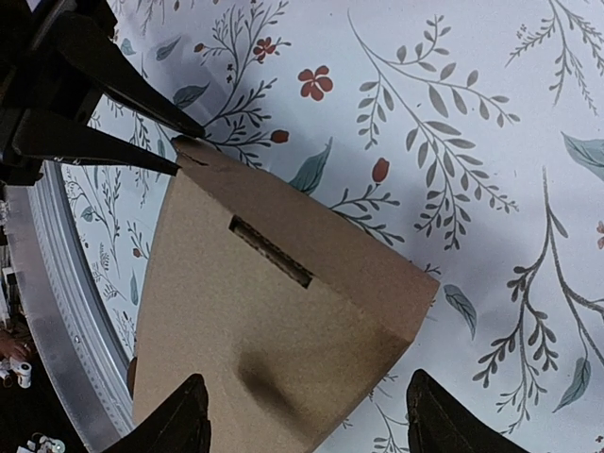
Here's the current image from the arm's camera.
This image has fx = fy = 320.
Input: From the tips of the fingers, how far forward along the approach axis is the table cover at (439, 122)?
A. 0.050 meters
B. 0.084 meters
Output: A
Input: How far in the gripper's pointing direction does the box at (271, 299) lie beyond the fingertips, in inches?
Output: 0.3 inches.
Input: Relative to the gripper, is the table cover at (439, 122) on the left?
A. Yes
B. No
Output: B
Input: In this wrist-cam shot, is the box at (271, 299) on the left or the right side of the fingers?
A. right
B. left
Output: B
